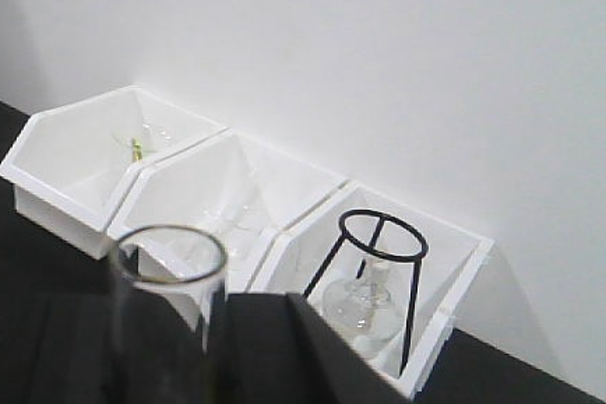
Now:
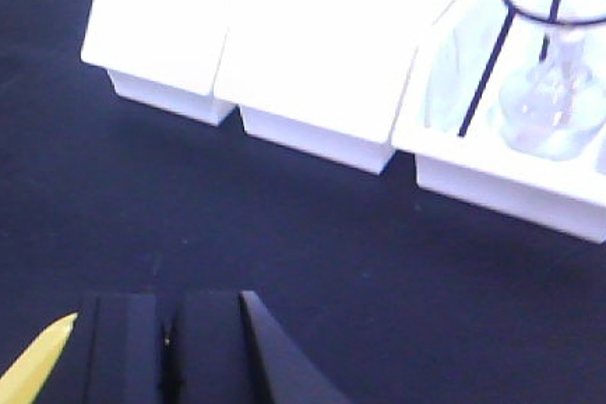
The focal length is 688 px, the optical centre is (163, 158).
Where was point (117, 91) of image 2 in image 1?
[17, 207]
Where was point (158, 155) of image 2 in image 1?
[40, 273]
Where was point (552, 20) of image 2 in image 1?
[370, 249]
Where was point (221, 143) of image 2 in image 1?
[95, 276]
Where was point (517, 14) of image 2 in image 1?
[346, 238]
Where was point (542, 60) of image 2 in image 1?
[358, 277]
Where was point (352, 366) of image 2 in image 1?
out of view
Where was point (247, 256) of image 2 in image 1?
hidden
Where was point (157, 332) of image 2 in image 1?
on the gripper
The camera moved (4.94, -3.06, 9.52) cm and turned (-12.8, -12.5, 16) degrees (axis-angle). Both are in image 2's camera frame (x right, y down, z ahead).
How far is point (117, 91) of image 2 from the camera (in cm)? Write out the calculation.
In image 1: (17, 207)
Lens distortion: small
Corrected for the turn = (17, 207) rotated by (12.8, 12.5, -16) degrees = (165, 72)
Shift in x = 165 − 117 = 48 px
Pixels from centre = 165 − 163 = 2 px
Depth = (focal length × move right − pixels from centre × move ahead) / shift = (688 × 4.94 − 2 × 9.52) / 48 = (3398.72 − 19.04) / 48 = 3379.68 / 48 = 70.4 cm
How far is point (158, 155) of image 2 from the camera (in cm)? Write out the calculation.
In image 1: (40, 273)
Lens distortion: small
Corrected for the turn = (40, 273) rotated by (12.8, 12.5, -16) degrees = (205, 127)
Shift in x = 205 − 158 = 47 px
Pixels from centre = 205 − 163 = 42 px
Depth = (focal length × move right − pixels from centre × move ahead) / shift = (688 × 4.94 − 42 × 9.52) / 47 = (3398.72 − 399.84) / 47 = 2998.88 / 47 = 63.8 cm
